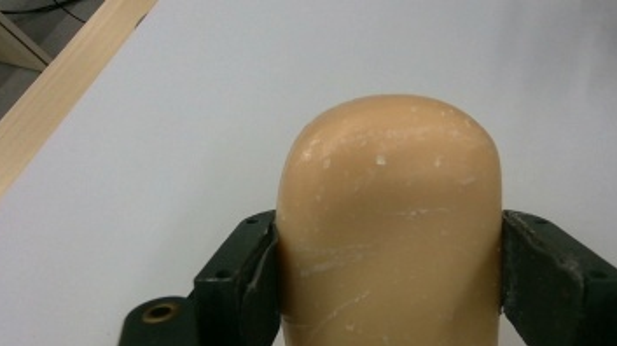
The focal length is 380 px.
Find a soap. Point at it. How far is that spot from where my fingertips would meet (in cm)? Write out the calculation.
Where the fingertips would meet: pixel (394, 235), depth ≈ 11.4 cm
Soap: pixel (388, 198), depth ≈ 7.9 cm
Ahead = object depth − fingertip depth = 7.9 − 11.4 = -3.5 cm
Right of the fingertips ≈ -0.4 cm
Down from the fingertips ≈ -1.0 cm
Total distance = √(ahead² + right² + down²) = √((-3.5)² + (-0.4)² + (-1.0)²) = 3.7 cm
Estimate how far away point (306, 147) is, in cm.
8.1
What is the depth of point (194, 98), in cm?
29.9
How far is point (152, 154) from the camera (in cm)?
28.1
